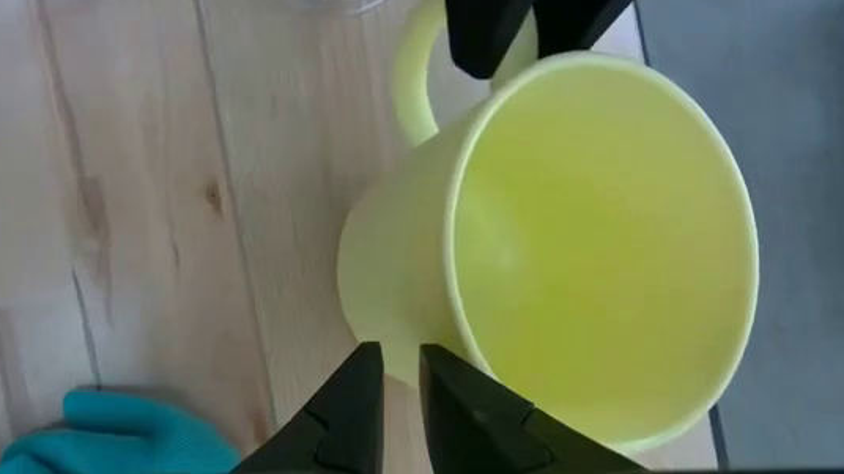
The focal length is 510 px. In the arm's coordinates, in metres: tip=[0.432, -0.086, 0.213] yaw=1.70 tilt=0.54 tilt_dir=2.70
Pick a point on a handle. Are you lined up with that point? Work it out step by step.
Handle: at (427, 18)
Where the gripper would land: (329, 346)
Gap right in the picture ≈ 0.009 m
Gap up in the picture ≈ 0.085 m
Picture right, in the arm's axes = (cos(yaw), sin(yaw)) = (cos(1.70), sin(1.70)) = (-0.129, 0.992)
Picture up, in the arm's axes = (-sin(yaw), cos(yaw)) = (-0.992, -0.129)
Move = gap right · picture right + gap up · picture up = 0.009 · (-0.129, 0.992) + 0.085 · (-0.992, -0.129) = (-0.085, -0.002) m
Target = tip + move = (0.432, -0.086) + (-0.085, -0.002) = (0.347, -0.088) m
Length of the move = √((-0.085)² + (-0.002)²) = 0.085 m
Lined up (within 0.02 m)? 0.085 ≥ 0.02, so no
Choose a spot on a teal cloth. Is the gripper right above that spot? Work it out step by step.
Teal cloth: at (131, 436)
Where the gripper would land: (329, 346)
Gap right in the picture ≈ -0.075 m
Gap up in the picture ≈ -0.049 m
Picture right, in the arm's axes = (cos(yaw), sin(yaw)) = (cos(1.70), sin(1.70)) = (-0.129, 0.992)
Picture up, in the arm's axes = (-sin(yaw), cos(yaw)) = (-0.992, -0.129)
Move = gap right · picture right + gap up · picture up = -0.075 · (-0.129, 0.992) + (-0.049) · (-0.992, -0.129) = (0.058, -0.068) m
Target = tip + move = (0.432, -0.086) + (0.058, -0.068) = (0.490, -0.154) m
Length of the move = √(0.058² + (-0.068)²) = 0.089 m
Lined up (within 0.02 m)? 0.089 ≥ 0.02, so no
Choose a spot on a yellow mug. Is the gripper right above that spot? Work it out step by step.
Yellow mug: at (550, 244)
Where the gripper would land: (329, 346)
Gap right in the picture ≈ 0.061 m
Gap up in the picture ≈ 0.033 m
Picture right, in the arm's axes = (cos(yaw), sin(yaw)) = (cos(1.70), sin(1.70)) = (-0.129, 0.992)
Picture up, in the arm's axes = (-sin(yaw), cos(yaw)) = (-0.992, -0.129)
Move = gap right · picture right + gap up · picture up = 0.061 · (-0.129, 0.992) + 0.033 · (-0.992, -0.129) = (-0.041, 0.056) m
Target = tip + move = (0.432, -0.086) + (-0.041, 0.056) = (0.391, -0.030) m
Length of the move = √((-0.041)² + 0.056²) = 0.069 m
Lined up (within 0.02 m)? 0.069 ≥ 0.02, so no
